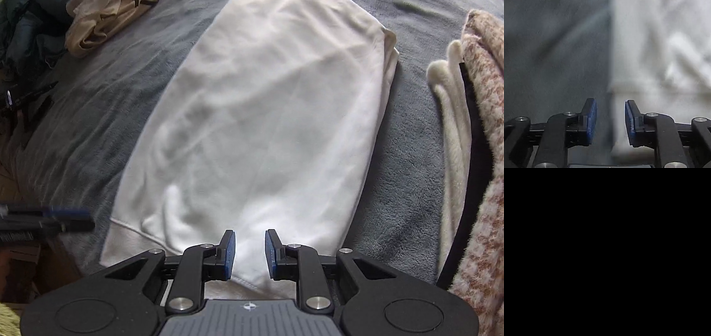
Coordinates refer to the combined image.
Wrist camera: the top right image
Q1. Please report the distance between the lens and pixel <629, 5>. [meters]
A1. It's about 0.224 meters away.

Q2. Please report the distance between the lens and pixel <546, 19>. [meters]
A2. It's about 0.197 meters away.

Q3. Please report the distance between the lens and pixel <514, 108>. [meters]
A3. It's about 0.178 meters away.

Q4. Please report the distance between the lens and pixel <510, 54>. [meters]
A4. It's about 0.181 meters away.

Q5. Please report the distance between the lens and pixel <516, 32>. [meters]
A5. It's about 0.185 meters away.

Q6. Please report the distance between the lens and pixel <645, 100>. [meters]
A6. It's about 0.213 meters away.

